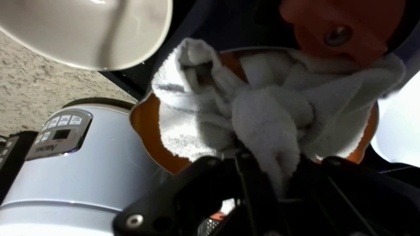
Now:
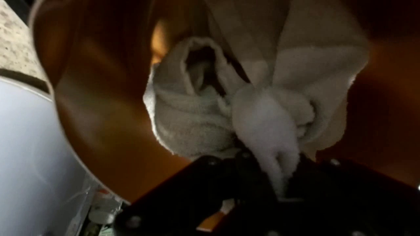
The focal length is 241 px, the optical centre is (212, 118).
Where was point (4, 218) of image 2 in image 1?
[124, 190]
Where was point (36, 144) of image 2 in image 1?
[127, 144]
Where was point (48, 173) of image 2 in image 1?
[138, 161]
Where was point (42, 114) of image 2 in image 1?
[125, 124]
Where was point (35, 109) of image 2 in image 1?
[121, 122]
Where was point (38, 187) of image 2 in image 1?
[135, 170]
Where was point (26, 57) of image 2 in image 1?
[106, 88]
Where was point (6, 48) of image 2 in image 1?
[94, 85]
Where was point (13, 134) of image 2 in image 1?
[114, 141]
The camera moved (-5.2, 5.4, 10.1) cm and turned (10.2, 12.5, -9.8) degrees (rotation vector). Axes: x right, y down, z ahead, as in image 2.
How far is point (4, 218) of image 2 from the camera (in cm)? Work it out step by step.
Match in image 1: (124, 190)
Lens distortion: small
With the camera's turn undone = (124, 190) rotated by (-10.2, -12.5, 9.8) degrees = (31, 228)
Disparity in x = 31 - 4 = 27 px
Pixels from centre = 31 - 212 = -181 px
Depth = (focal length × move right - pixels from centre × move ahead) / disparity = (241 × (-5.2) - (-181) × 10.1) / 27 = (-1253.2 - (-1828.1)) / 27 = 574.9 / 27 = 21.3 cm
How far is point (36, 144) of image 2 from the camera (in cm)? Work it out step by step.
Match in image 1: (127, 144)
Lens distortion: small
With the camera's turn undone = (127, 144) rotated by (-10.2, -12.5, 9.8) degrees = (50, 172)
Disparity in y = 172 - 144 = 28 px
Pixels from centre = 172 - 118 = 54 px
Depth = (focal length × move down - pixels from centre × move ahead) / disparity = (241 × 5.4 - 54 × 10.1) / 28 = (1301.4 - 545.4) / 28 = 756 / 28 = 27.0 cm
